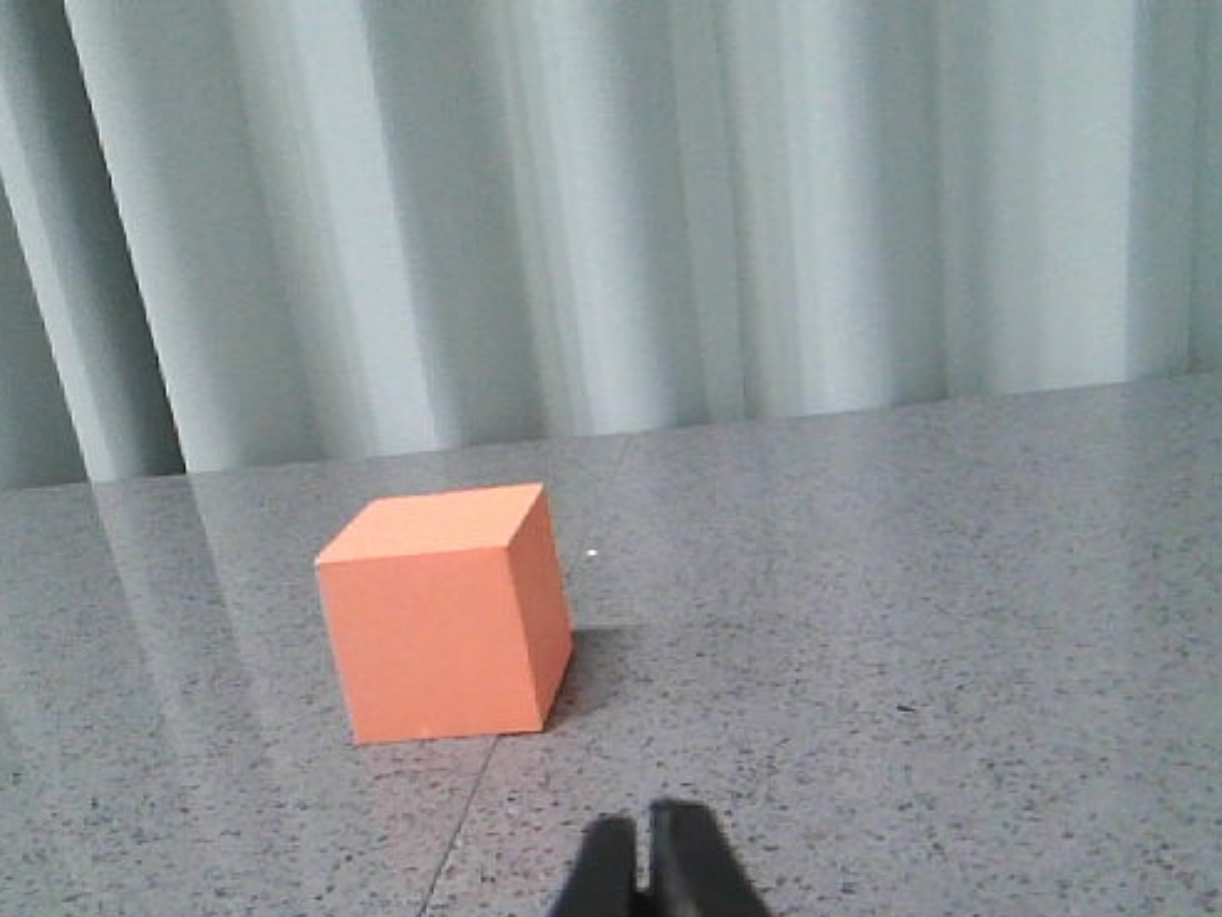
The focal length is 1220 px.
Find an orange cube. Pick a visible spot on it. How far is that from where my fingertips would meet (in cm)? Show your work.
Where the fingertips would meet: pixel (660, 901), depth ≈ 11.7 cm
Orange cube: pixel (442, 588), depth ≈ 36.1 cm
Ahead = object depth - fingertip depth = 36.1 - 11.7 = 24.4 cm
Right of the fingertips ≈ -5.8 cm
Down from the fingertips ≈ -2.5 cm
Distance = √(ahead² + right² + down²) = √(24.4² + (-5.8)² + (-2.5)²) = 25.2 cm
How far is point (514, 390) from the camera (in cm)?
73.7
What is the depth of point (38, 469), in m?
0.783
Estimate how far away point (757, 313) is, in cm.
69.8
